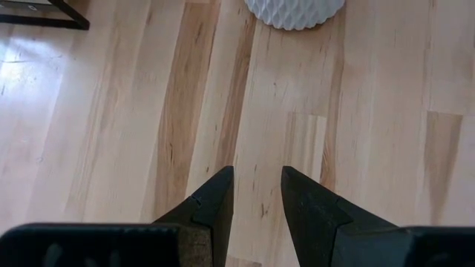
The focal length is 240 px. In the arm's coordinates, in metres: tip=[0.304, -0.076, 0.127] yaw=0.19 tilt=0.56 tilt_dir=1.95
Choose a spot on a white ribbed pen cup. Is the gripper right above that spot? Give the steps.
White ribbed pen cup: at (289, 15)
Going straight down, the gripper lands at: (265, 181)
Error right in the image ≈ 0.027 m
Error up in the image ≈ 0.158 m
Image right, in the arm's axes = (cos(yaw), sin(yaw)) = (cos(0.19), sin(0.19)) = (0.982, 0.189)
Image up, in the arm's axes = (-sin(yaw), cos(yaw)) = (-0.189, 0.982)
Move = error right × image right + error up × image up = 0.027 × (0.982, 0.189) + 0.158 × (-0.189, 0.982) = (-0.003, 0.160) m
New position = tip + move = (0.304, -0.076) + (-0.003, 0.160) = (0.301, 0.084) m
Length of the move = √((-0.003)² + 0.160²) = 0.160 m
Lined up (within 0.02 m)? 0.160 ≥ 0.02, so no
